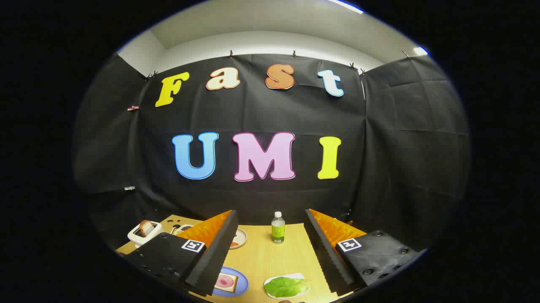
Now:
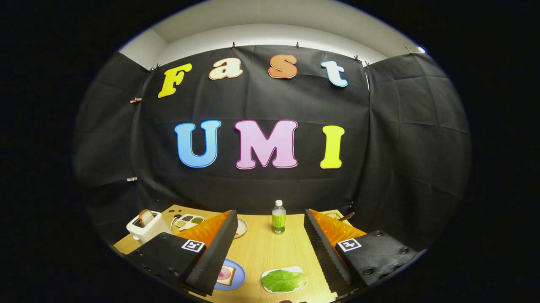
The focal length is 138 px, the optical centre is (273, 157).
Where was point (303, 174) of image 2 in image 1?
[301, 184]
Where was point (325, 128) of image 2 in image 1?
[321, 140]
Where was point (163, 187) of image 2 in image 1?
[161, 198]
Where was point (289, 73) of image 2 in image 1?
[286, 83]
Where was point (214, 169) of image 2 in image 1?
[213, 181]
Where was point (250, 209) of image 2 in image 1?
[249, 219]
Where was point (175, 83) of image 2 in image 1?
[173, 92]
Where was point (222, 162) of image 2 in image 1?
[220, 174]
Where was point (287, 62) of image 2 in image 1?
[284, 73]
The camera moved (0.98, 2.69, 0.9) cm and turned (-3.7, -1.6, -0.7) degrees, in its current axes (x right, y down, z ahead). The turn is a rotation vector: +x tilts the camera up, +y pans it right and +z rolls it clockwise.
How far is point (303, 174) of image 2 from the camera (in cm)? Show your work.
In image 1: (301, 184)
Lens distortion: too large to triangulate
Depth ≈ 82.4 cm
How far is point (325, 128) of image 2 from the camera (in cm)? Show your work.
In image 1: (321, 140)
Lens distortion: too large to triangulate
Depth ≈ 80.3 cm
